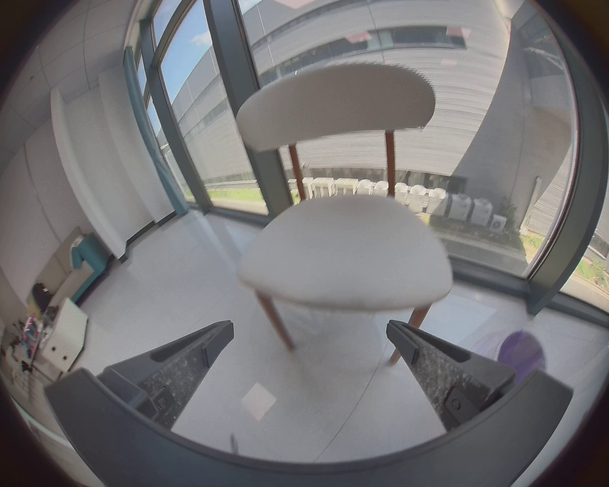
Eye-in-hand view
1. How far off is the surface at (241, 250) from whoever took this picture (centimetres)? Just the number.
114.9
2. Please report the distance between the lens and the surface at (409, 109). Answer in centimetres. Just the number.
26.1
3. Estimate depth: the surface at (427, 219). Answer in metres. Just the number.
0.625
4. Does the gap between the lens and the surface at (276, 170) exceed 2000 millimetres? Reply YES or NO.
NO
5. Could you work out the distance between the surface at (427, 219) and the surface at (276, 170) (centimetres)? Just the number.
81.7
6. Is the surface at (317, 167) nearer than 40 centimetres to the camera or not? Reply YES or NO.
NO
